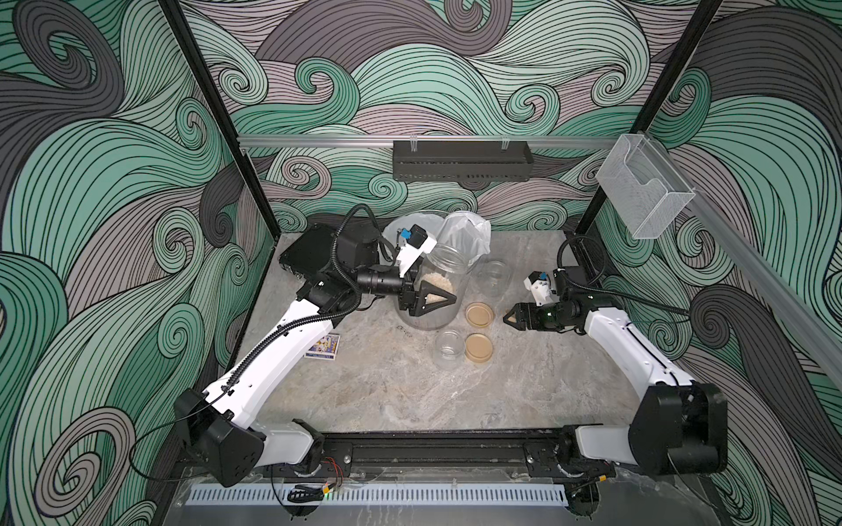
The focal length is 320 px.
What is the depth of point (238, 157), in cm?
99.9
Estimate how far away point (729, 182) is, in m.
0.689
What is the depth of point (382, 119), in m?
0.946
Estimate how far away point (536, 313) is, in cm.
76.4
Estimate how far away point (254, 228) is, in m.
1.125
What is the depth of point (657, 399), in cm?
41.5
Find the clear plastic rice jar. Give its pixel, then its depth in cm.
(494, 278), 99.5 cm
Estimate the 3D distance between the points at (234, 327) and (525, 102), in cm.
109.8
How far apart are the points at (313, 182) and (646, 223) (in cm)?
99.6
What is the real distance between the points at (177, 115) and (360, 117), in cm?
45.0
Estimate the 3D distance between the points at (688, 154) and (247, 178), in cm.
125.8
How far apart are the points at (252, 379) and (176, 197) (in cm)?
57.7
